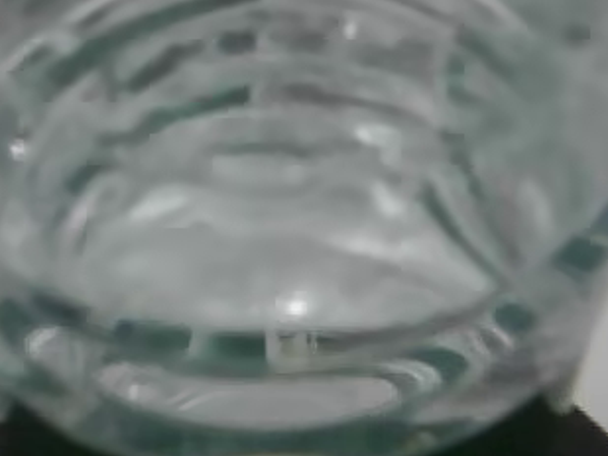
The 3D distance between the spot at 557,179 and the spot at 101,280 comes to 4.1 inches.
From the look of it, the spot at 2,453 is 3.9 inches from the camera.
Of the spot at 101,280 and the spot at 469,4, the shallower in depth is the spot at 101,280.
The distance separating the spot at 180,63 and the spot at 2,453 is roughly 6.4 inches.
The spot at 160,85 lies at roughly 9.5 inches from the camera.
The camera is separated from the spot at 486,65 by 10.3 inches.
